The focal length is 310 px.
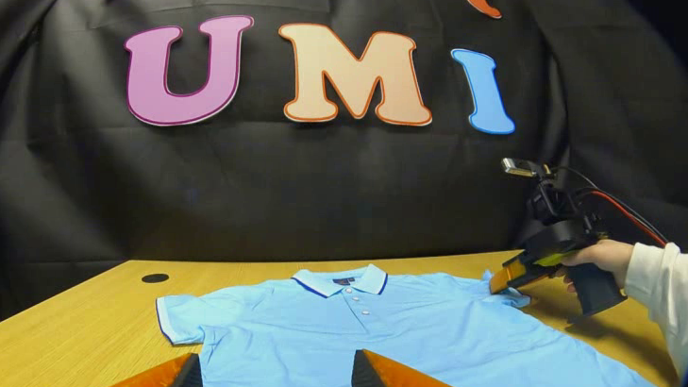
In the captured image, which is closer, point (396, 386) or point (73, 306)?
point (396, 386)

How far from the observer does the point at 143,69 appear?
532 millimetres

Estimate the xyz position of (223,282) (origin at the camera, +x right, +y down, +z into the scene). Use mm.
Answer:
(-205, 173, 465)

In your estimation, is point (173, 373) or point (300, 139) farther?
point (300, 139)

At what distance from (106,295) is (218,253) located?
28.5 cm

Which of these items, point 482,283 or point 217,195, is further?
point 217,195

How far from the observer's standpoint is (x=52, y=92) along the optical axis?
45.5cm

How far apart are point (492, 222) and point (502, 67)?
0.52 m

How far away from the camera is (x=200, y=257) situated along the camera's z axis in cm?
59.0

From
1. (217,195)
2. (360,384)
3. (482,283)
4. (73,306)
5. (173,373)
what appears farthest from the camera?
(217,195)

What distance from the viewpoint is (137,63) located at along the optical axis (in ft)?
1.73

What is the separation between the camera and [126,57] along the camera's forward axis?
51.8 centimetres

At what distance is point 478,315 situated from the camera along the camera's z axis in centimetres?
32.2

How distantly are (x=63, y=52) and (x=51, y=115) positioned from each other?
0.22m

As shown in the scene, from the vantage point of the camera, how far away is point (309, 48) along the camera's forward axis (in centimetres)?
62.2

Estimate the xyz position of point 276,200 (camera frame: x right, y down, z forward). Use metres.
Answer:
(-0.140, 0.016, 0.616)

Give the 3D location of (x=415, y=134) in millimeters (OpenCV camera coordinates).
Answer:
(168, -155, 674)

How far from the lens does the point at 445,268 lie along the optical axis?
0.56m

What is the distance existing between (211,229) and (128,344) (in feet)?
1.29

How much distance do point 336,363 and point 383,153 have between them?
1.688 feet

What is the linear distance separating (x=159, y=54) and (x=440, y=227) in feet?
2.63

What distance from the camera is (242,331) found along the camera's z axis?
11.25 inches

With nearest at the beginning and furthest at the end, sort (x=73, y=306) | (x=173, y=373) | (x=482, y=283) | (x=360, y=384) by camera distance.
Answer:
(x=173, y=373) → (x=360, y=384) → (x=73, y=306) → (x=482, y=283)
